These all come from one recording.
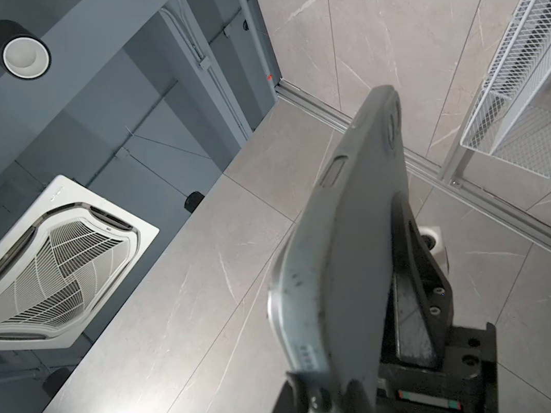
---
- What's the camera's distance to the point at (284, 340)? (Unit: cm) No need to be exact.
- 8 centimeters.
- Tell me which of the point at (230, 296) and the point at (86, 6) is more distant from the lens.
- The point at (86, 6).
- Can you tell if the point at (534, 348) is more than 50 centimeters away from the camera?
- Yes.
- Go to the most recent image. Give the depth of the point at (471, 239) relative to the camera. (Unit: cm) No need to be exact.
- 76 centimeters.
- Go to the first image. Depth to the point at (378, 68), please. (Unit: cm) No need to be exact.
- 66 centimeters.
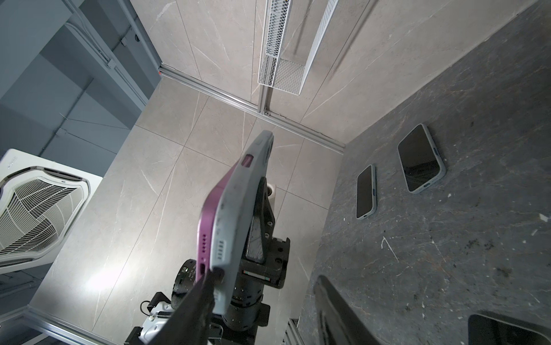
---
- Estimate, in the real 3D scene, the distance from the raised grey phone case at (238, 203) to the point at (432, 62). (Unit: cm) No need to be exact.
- 62 centimeters.
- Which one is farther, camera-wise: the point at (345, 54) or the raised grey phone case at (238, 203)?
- The point at (345, 54).
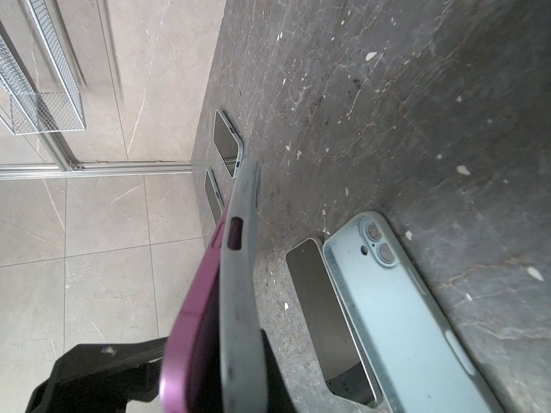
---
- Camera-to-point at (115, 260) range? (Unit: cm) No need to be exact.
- 71 centimeters.
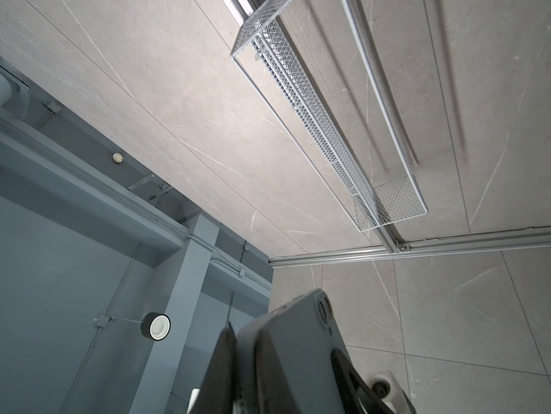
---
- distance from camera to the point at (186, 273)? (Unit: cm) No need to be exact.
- 223 centimeters.
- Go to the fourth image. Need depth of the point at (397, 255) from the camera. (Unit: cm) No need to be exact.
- 83 centimeters.
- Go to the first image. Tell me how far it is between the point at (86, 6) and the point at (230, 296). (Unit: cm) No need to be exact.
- 176 centimeters.
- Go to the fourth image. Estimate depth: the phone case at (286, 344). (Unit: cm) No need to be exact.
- 12 centimeters.
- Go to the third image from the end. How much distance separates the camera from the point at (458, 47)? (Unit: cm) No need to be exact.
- 41 centimeters.
